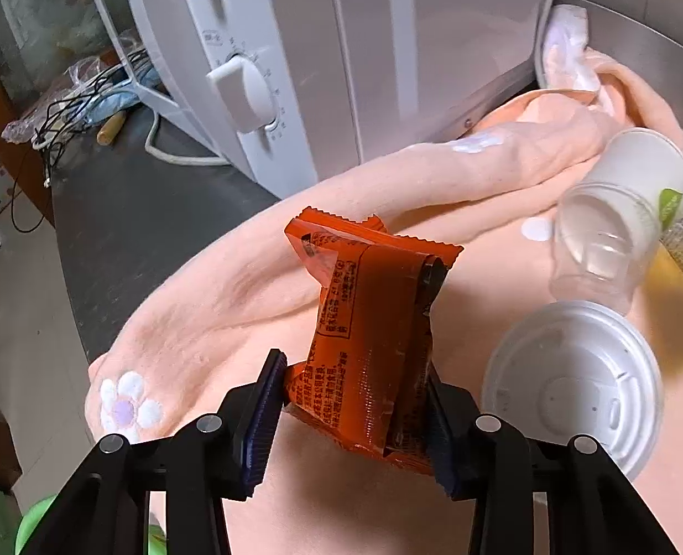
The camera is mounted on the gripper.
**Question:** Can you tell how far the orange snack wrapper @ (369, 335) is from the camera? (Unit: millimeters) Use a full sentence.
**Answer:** Measured from the camera, the orange snack wrapper @ (369, 335) is 89 millimetres away.

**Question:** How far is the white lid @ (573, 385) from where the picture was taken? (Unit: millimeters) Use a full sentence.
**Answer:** The white lid @ (573, 385) has a depth from the camera of 125 millimetres.

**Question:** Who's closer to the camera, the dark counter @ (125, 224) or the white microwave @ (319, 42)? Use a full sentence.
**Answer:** Of the dark counter @ (125, 224) and the white microwave @ (319, 42), the lower depth value goes to the white microwave.

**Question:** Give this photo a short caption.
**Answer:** Gripper holding an orange packet over peach fabric

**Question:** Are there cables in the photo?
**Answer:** Yes, some tangled cables are at the upper left.

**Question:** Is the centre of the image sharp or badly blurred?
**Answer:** Fairly sharp

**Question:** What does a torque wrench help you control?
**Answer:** How tightly a bolt is turned

